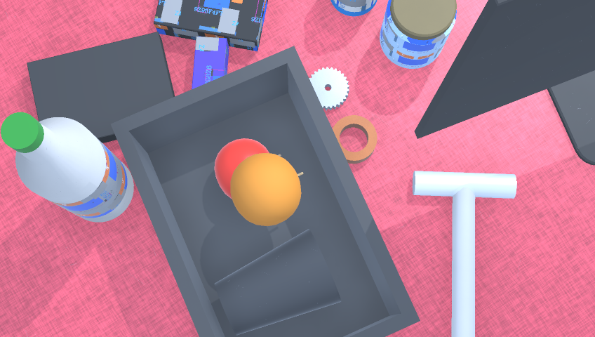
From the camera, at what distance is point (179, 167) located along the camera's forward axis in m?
1.037

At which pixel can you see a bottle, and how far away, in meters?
[69,166], 0.819 meters

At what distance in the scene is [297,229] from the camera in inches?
40.33

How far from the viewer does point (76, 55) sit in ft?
3.392

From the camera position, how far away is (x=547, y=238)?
1025 mm

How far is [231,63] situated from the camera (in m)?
1.061

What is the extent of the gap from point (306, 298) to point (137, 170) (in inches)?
8.40

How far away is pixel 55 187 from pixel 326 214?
1.044 feet

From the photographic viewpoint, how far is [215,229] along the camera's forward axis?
1025 mm

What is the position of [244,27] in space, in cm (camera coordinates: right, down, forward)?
(-5.9, -15.6, 102.9)

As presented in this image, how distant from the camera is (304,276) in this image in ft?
3.070

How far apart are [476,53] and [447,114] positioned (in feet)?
0.651

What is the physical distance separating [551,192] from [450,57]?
190 mm

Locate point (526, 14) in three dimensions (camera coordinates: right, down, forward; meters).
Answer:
(0.142, -0.095, 0.575)

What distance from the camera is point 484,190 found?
101.0cm
